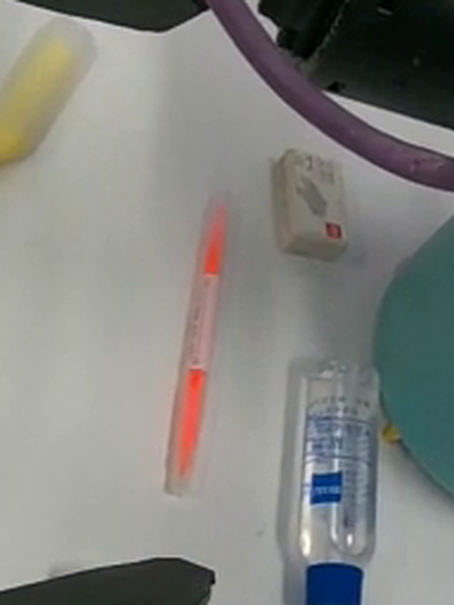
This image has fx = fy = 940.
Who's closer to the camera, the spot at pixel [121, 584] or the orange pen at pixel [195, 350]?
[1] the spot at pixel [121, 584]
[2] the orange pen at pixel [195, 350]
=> 1
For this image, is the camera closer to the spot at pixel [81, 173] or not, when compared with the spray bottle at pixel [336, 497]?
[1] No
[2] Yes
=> 1
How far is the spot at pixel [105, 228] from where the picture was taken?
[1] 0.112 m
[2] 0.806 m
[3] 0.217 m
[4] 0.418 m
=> 4
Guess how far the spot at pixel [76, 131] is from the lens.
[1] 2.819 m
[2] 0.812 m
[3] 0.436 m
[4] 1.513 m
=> 3
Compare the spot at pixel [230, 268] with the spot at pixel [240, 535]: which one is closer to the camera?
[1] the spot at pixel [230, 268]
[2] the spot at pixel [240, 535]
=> 2
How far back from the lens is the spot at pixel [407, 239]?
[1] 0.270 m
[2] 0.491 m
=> 2
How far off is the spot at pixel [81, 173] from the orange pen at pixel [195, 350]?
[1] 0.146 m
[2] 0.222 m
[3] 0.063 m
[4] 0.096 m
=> 4
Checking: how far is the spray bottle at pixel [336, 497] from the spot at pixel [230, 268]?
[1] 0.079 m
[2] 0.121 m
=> 2
